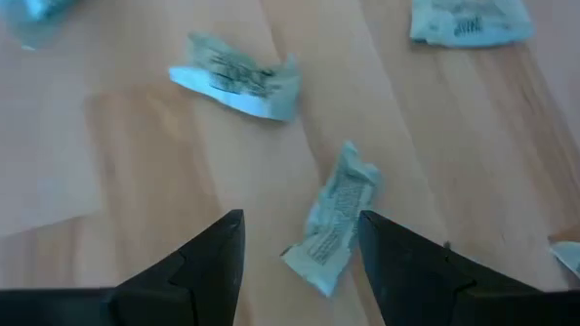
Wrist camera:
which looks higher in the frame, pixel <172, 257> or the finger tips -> In the frame, the finger tips appear higher than pixel <172, 257>.
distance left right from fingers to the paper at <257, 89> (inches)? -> 0.7 inches to the left to line up with the paper at <257, 89>.
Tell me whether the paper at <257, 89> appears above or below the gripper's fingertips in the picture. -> The paper at <257, 89> appears above the gripper's fingertips in the picture.
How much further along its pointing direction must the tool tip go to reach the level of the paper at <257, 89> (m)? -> Close to 0.037 metres.
